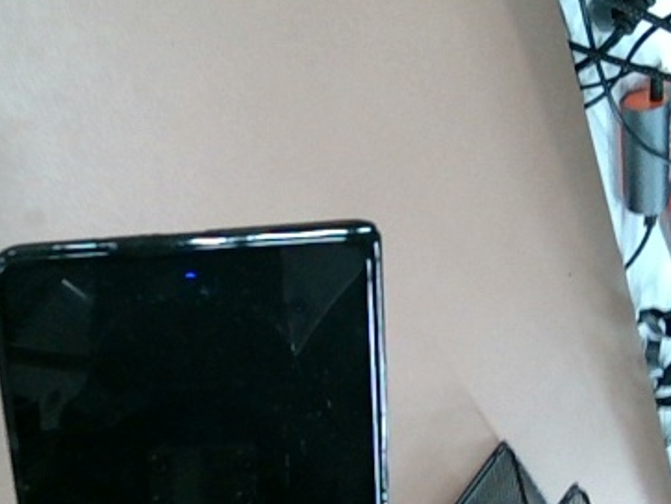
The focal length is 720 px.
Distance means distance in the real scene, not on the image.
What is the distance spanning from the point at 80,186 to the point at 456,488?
40.6cm

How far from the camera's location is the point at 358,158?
0.384 meters

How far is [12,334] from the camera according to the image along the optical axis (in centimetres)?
12.4

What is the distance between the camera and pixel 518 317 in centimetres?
54.4

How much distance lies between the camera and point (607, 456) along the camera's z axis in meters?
0.755

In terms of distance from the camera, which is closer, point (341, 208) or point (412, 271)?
point (341, 208)

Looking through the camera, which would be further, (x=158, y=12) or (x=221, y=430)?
(x=158, y=12)

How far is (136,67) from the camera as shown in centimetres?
28.5

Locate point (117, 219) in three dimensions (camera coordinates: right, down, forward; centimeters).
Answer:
(-9.3, -1.4, 29.9)

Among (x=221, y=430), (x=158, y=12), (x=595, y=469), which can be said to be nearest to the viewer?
(x=221, y=430)

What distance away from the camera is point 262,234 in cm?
13.2

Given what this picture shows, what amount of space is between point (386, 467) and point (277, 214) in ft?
0.750

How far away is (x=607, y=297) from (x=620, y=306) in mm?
32

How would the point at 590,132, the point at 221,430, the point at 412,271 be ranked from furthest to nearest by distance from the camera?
the point at 590,132 > the point at 412,271 > the point at 221,430

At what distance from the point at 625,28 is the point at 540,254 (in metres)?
0.158

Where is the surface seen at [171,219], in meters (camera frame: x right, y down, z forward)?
(-0.073, -0.014, 0.317)

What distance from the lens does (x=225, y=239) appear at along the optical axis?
0.426 ft

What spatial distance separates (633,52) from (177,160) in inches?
14.22

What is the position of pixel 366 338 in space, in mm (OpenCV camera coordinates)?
(6, 16, 136)

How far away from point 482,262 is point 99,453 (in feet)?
1.272

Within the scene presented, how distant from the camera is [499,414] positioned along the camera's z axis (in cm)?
57.3

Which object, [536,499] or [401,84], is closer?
[401,84]

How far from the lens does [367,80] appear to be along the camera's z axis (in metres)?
0.371
